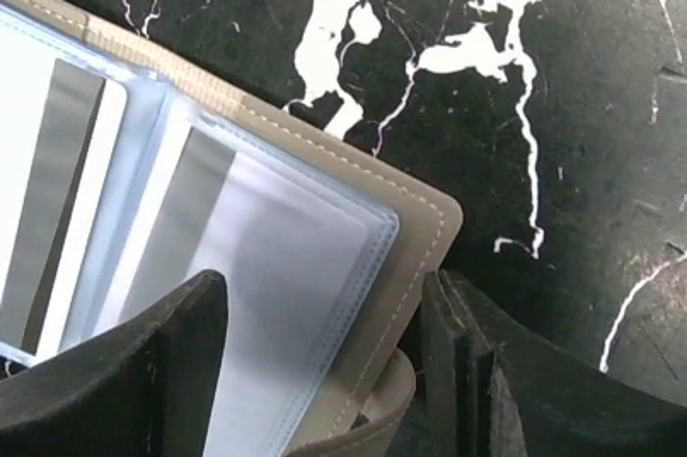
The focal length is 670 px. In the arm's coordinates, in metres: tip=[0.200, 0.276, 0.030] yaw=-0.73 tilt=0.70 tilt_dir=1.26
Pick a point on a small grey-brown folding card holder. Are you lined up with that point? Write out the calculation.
Small grey-brown folding card holder: pixel (53, 169)
Spot straight below the gripper: (330, 274)
Gap right in the picture ~ -0.069 m
Gap up in the picture ~ 0.020 m
Picture right, in the arm's axes = (cos(yaw), sin(yaw)) = (cos(-0.73), sin(-0.73)) = (0.745, -0.667)
Picture up, in the arm's axes = (-sin(yaw), cos(yaw)) = (0.667, 0.745)
Move = gap right * picture right + gap up * picture up = -0.069 * (0.745, -0.667) + 0.020 * (0.667, 0.745) = (-0.038, 0.061) m
New position = tip + move = (0.200, 0.276) + (-0.038, 0.061) = (0.162, 0.337) m
Length of the move = sqrt((-0.038)**2 + 0.061**2) = 0.072 m
Lined up (within 0.02 m)? 0.072 >= 0.02, so no
